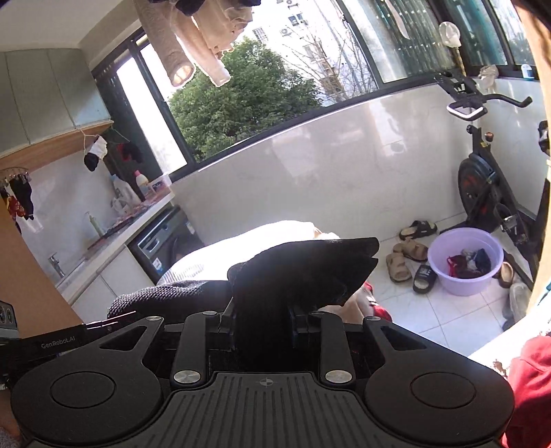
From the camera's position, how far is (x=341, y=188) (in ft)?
5.557

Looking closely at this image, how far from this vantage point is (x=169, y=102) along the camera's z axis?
5.556 ft

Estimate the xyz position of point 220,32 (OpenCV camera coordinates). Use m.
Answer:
(-0.207, -1.041, 0.971)

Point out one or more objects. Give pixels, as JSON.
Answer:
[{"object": "red garment", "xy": [530, 379]}, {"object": "black exercise bike", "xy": [482, 179]}]

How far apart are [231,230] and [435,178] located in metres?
1.586

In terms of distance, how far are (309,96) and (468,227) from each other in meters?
1.362

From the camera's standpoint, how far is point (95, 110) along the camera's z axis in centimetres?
151.1

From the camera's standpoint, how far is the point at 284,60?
139.7 cm

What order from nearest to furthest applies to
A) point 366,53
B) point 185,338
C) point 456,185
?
point 185,338 < point 366,53 < point 456,185

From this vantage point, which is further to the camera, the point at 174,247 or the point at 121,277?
the point at 174,247

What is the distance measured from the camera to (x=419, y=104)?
1269 millimetres

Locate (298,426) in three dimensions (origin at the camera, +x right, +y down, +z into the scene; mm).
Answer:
(7, 37, 41)

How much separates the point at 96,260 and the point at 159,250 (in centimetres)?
48.5

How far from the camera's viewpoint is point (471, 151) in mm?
1291

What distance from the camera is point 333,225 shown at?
1.845m

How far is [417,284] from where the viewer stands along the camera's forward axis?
4.226 ft

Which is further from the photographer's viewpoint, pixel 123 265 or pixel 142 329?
pixel 123 265

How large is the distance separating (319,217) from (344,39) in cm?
129.8
